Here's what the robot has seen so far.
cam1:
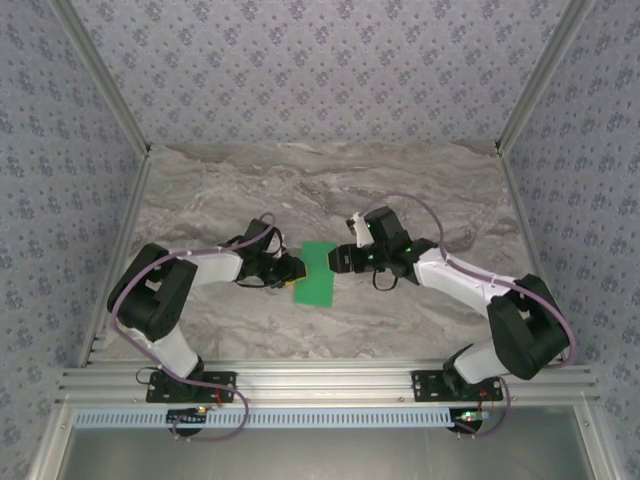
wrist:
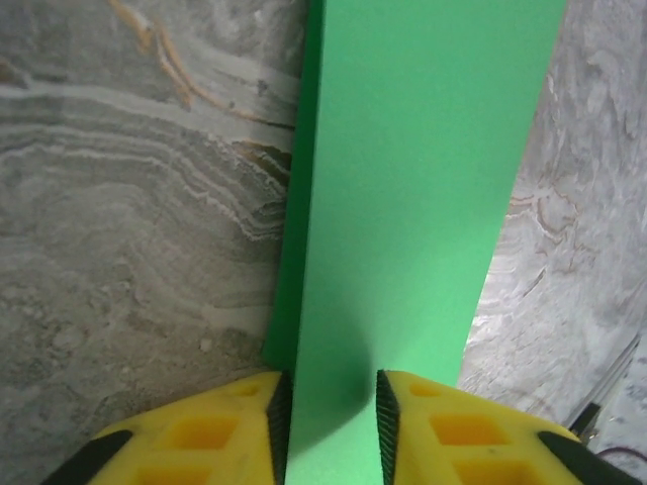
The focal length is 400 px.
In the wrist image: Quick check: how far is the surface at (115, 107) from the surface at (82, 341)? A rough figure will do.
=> Approximately 4 cm
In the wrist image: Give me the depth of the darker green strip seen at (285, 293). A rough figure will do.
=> Approximately 8 cm
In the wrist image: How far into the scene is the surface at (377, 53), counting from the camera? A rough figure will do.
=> Approximately 8 cm
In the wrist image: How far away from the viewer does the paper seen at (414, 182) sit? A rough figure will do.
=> Approximately 10 cm
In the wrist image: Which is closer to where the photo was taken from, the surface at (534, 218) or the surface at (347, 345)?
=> The surface at (347, 345)
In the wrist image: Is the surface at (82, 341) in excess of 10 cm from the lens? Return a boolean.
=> False
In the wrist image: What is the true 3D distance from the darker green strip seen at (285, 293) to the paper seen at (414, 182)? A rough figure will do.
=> Approximately 4 cm
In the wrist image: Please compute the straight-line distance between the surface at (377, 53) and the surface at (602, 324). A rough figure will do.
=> Approximately 39 cm
